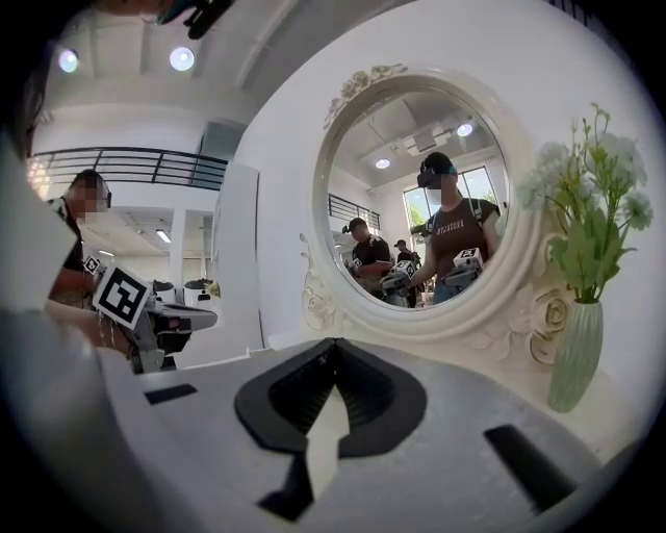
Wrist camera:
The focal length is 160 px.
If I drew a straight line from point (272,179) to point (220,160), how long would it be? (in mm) 3538 millimeters
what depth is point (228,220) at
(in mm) 914 millimeters
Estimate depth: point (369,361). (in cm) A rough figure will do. 7 centimeters
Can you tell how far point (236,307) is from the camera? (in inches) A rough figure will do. 34 inches
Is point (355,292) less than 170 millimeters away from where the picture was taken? no
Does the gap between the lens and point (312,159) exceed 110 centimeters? no
